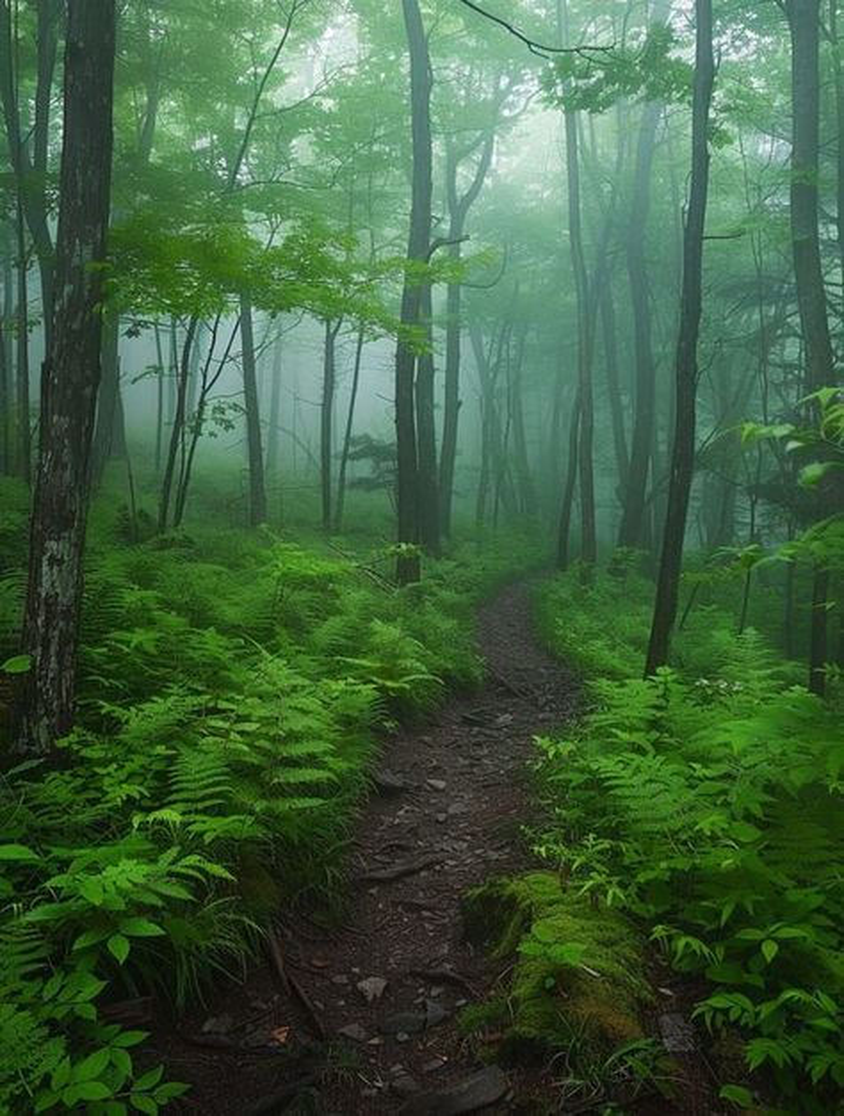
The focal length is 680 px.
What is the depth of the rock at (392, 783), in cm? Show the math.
Endpoints: (372, 783), (409, 783)
True size ≈ 32.5 cm
Size in the image = 409 - 372 = 37 px
Depth = focal length × true size / size in the image = 680 × 32.5 / 37 = 597.3 cm
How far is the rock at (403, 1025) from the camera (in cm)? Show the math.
Endpoints: (379, 1023), (426, 1023)
True size ≈ 23.6 cm
Size in the image = 426 - 379 = 47 px
Depth = focal length × true size / size in the image = 680 × 23.6 / 47 = 341.4 cm
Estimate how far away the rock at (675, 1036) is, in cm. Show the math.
Endpoints: (677, 1012), (677, 1054)
True size ≈ 18.5 cm
Size in the image = 1054 - 1012 = 42 px
Depth = focal length × true size / size in the image = 680 × 18.5 / 42 = 299.5 cm
